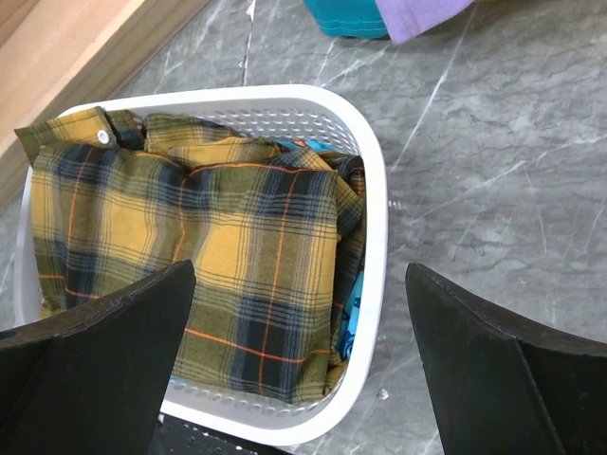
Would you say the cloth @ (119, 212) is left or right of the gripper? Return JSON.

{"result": "left"}

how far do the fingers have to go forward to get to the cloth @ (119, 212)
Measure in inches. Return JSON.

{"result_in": 5.0}

